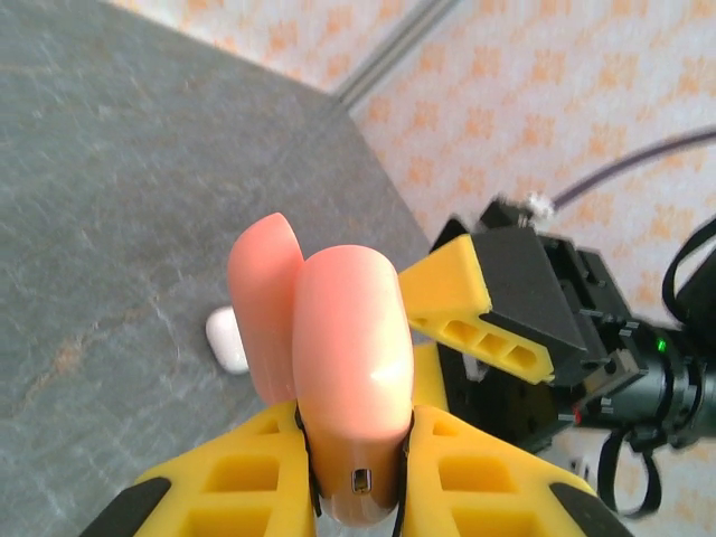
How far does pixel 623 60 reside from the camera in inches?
23.64

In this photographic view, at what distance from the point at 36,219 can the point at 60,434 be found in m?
0.126

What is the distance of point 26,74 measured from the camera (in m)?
0.306

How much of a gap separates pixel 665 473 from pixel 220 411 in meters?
0.658

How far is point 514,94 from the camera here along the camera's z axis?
2.224ft

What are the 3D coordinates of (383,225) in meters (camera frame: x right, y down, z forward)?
(0.042, -0.061, 0.609)

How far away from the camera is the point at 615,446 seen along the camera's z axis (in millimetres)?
199

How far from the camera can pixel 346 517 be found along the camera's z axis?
8.4 centimetres

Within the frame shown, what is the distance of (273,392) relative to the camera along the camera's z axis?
0.336ft

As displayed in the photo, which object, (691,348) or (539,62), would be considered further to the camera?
(539,62)

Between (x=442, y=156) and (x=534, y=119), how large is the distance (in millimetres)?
152

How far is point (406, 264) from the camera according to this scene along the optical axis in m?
0.594

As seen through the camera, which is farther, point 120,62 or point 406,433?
point 120,62

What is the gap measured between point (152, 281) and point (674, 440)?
30.4 centimetres

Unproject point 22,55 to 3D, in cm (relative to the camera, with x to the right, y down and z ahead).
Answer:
(-23.6, -15.4, 31.3)

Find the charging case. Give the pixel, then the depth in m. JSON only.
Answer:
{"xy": [341, 337], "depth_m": 0.069}

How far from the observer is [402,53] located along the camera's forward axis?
74.8 centimetres

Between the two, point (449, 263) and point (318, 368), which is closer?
point (318, 368)
